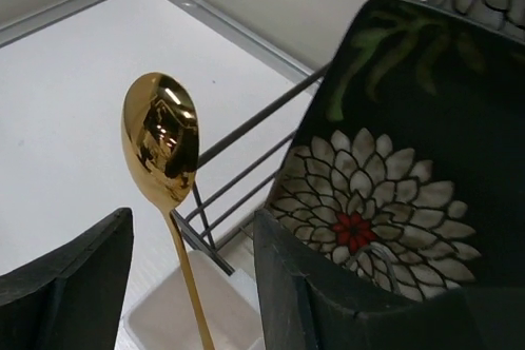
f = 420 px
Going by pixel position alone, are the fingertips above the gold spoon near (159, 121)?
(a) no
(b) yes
a

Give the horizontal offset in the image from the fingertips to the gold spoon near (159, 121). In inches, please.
0.5 inches left.

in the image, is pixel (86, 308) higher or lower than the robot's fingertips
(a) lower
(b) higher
a

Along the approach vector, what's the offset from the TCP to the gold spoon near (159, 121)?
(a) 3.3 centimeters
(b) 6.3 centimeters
a

